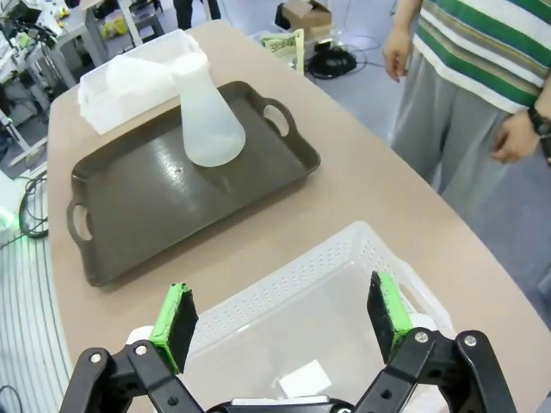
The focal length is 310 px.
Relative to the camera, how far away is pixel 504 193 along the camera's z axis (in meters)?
1.418

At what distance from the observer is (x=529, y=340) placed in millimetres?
292

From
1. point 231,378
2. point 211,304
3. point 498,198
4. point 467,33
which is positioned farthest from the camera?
point 498,198

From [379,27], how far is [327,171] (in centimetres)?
268.2

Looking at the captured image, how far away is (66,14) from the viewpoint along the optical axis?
1.960 meters

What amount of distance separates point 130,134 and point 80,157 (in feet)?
0.468

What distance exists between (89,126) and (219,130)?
1.311ft

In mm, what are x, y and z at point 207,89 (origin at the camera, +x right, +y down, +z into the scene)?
(-95, -170, 398)

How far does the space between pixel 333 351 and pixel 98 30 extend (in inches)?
131.68

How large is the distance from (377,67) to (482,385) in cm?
237.6

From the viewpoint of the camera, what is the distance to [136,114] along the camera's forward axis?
60.2 centimetres

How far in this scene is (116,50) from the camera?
2.741 metres

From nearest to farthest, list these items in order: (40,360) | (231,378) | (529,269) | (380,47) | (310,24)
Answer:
(231,378) < (40,360) < (529,269) < (310,24) < (380,47)

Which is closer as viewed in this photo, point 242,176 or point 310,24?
point 242,176

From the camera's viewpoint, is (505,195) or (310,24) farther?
(310,24)

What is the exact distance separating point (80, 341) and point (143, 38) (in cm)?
302.2

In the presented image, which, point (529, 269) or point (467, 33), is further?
point (529, 269)

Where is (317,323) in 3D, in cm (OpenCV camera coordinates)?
(4.8, 13.0, 35.3)

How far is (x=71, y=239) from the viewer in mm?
458

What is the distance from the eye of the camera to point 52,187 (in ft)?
1.742

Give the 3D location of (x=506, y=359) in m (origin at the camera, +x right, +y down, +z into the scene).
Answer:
(0.293, 0.185, 0.288)

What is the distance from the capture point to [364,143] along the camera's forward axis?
0.492 m

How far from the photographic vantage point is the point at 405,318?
98 millimetres
